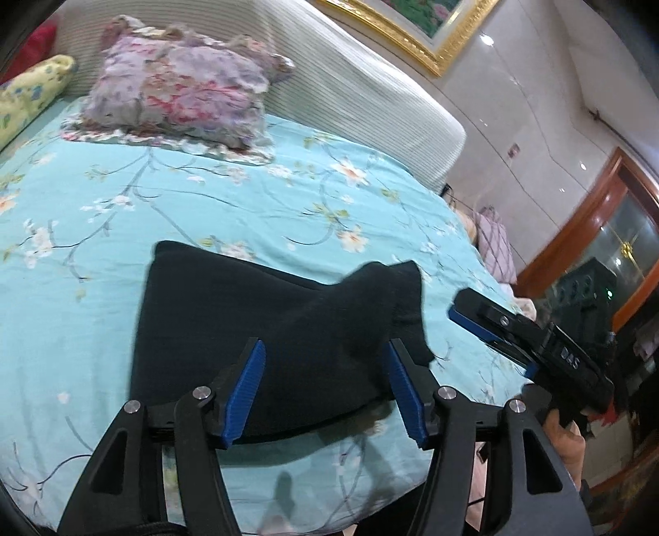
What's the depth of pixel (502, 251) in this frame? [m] 1.30 metres
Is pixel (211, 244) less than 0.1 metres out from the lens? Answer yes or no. No
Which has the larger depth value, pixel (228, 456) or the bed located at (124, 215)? The bed located at (124, 215)
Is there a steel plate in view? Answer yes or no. No
